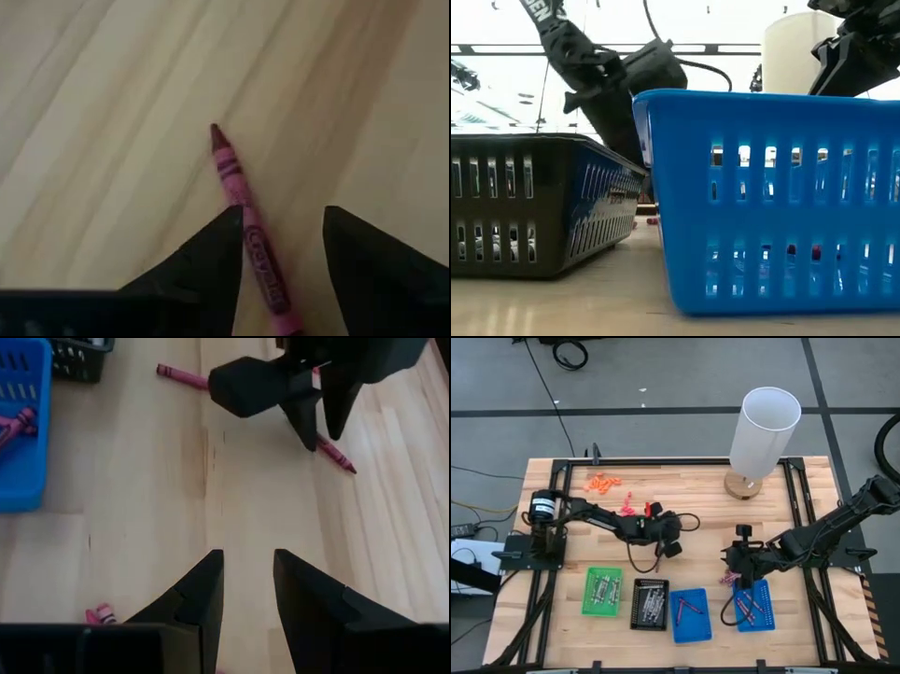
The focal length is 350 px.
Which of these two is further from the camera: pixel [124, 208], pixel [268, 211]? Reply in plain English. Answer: Between pixel [268, 211] and pixel [124, 208], the one that lies farther from the camera is pixel [124, 208].
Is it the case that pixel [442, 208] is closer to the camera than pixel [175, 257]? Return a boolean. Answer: false
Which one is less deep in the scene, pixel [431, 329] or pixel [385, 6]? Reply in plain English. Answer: From the camera's viewpoint, the closer of pixel [431, 329] and pixel [385, 6] is pixel [431, 329].
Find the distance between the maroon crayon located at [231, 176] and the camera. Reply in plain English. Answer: Seen from the camera, the maroon crayon located at [231, 176] lies at a depth of 12.8 cm.
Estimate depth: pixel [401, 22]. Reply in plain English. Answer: The z-distance from the camera to pixel [401, 22] is 12.8 cm.
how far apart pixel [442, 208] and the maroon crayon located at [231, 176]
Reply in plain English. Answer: The distance separating pixel [442, 208] and the maroon crayon located at [231, 176] is roughly 7.1 cm.
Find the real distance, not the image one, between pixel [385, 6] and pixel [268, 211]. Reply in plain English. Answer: A straight line from pixel [385, 6] to pixel [268, 211] would be 9.4 cm long.
